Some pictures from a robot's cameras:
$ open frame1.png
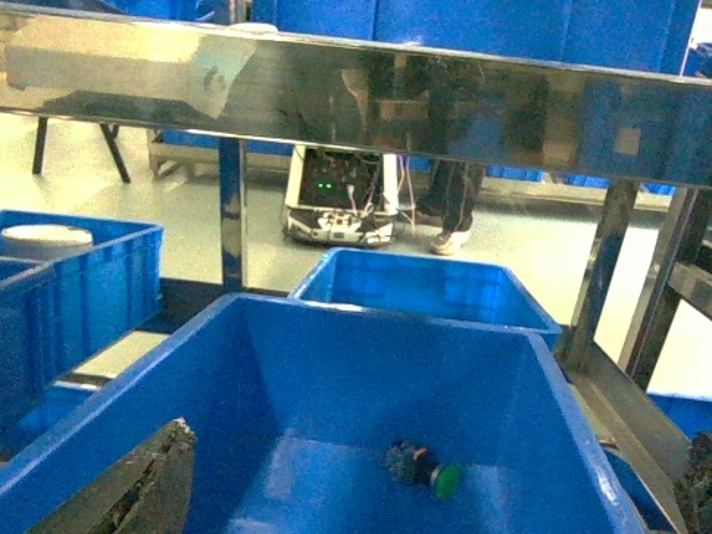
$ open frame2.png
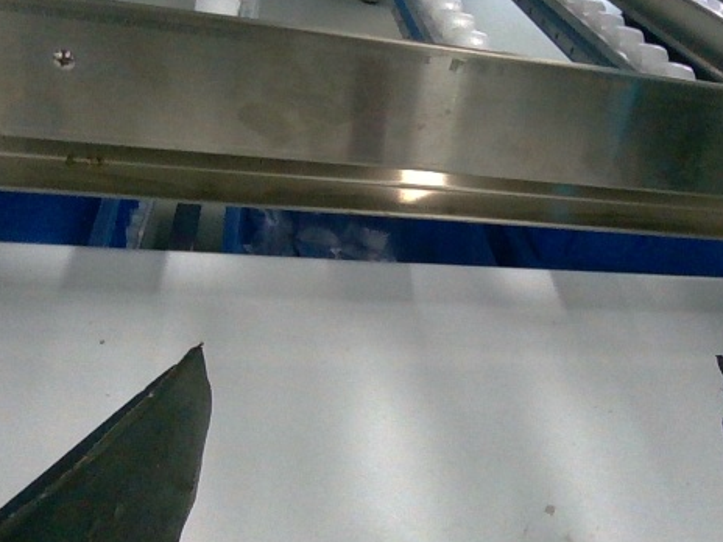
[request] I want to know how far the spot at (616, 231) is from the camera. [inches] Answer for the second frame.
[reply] Maybe 14.6in.
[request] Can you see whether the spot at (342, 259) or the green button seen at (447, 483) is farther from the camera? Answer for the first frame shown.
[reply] Looks like the spot at (342, 259).
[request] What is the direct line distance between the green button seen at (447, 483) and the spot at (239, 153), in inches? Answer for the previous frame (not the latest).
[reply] 25.4in
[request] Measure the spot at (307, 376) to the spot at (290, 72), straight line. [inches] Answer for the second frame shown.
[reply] About 6.7in apart.
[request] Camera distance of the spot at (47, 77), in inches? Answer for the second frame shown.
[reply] Maybe 10.7in.
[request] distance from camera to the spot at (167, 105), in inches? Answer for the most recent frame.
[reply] 11.2in.
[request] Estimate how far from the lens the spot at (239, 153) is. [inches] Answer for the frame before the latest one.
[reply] I'd say 39.3in.
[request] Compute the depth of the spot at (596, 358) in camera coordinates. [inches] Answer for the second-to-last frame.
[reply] Somewhere near 39.6in.
